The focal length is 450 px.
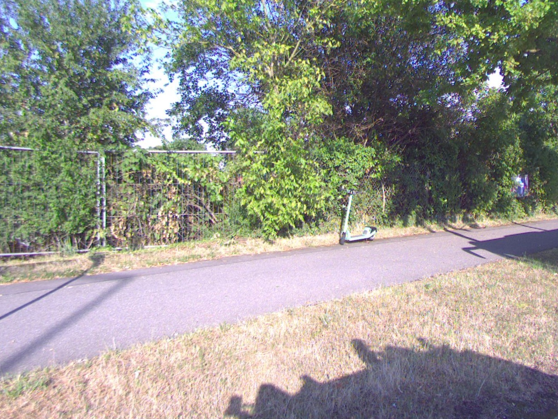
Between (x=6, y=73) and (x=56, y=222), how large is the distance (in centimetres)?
270

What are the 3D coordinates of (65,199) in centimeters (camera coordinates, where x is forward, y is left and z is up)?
(819, 362, 17)

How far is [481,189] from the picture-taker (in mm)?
14573

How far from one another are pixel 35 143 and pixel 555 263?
9415 mm

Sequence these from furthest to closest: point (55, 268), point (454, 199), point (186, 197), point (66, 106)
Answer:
point (454, 199) > point (186, 197) > point (66, 106) > point (55, 268)

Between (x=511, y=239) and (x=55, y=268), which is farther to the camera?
(x=511, y=239)

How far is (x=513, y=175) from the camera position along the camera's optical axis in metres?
15.7

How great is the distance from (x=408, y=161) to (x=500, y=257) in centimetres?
547

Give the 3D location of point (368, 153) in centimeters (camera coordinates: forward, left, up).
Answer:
(1099, -224, 135)

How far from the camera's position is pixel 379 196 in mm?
11482

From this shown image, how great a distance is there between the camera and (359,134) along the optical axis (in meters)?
11.4

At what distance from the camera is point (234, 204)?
383 inches

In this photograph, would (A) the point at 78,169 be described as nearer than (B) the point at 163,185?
Yes

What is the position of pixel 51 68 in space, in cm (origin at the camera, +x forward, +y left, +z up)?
(805, 383, 232)

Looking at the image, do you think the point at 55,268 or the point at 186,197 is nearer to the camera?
the point at 55,268

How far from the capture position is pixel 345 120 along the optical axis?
11.9 meters

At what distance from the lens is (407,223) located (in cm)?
1206

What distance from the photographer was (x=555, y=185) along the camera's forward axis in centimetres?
1911

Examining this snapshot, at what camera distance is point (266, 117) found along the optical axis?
9046 millimetres

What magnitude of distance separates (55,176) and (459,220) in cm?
1109

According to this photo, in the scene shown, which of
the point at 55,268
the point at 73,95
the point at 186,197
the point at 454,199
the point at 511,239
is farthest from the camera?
the point at 454,199

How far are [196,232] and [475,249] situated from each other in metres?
5.93

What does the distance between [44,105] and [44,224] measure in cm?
206
